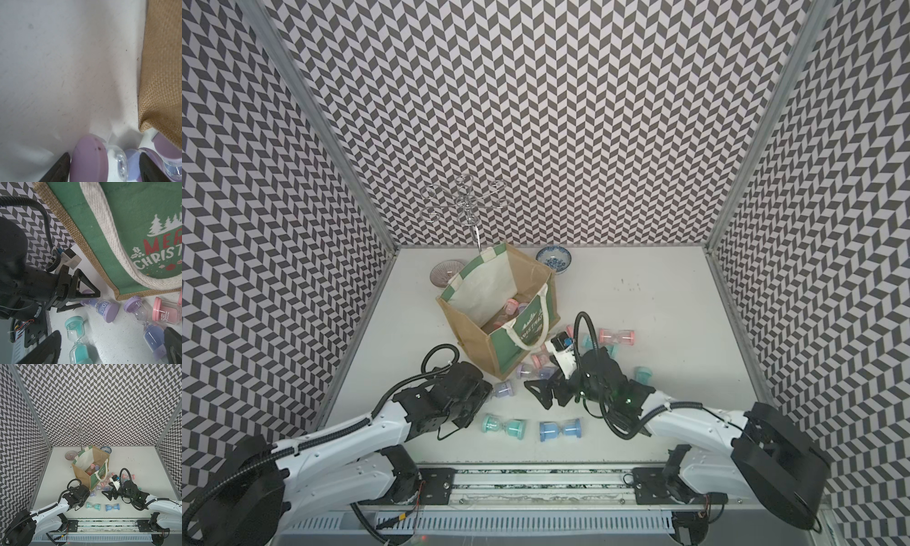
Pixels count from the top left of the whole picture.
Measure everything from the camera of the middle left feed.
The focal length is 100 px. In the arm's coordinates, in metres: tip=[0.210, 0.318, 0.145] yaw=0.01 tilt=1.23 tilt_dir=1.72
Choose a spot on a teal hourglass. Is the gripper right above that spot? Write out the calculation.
Teal hourglass: at (77, 339)
Where the gripper would land: (132, 356)
Error right in the image ~ -0.118 m
Error up in the image ~ 0.030 m
Image right, in the arm's axes = (cos(yaw), sin(yaw)) = (cos(0.01), sin(0.01)) = (1.000, 0.010)
Image up, in the arm's axes = (-sin(yaw), cos(yaw)) = (-0.010, 1.000)
Move = error right * image right + error up * image up = -0.118 * (1.000, 0.010) + 0.030 * (-0.010, 1.000) = (-0.118, 0.029) m
New position = tip + move = (0.210, 0.318) + (-0.118, 0.029) = (0.092, 0.347) m
Distance to move = sqrt((-0.118)**2 + 0.029**2) = 0.122 m
Lined up (within 0.02 m)? 0.122 >= 0.02, so no
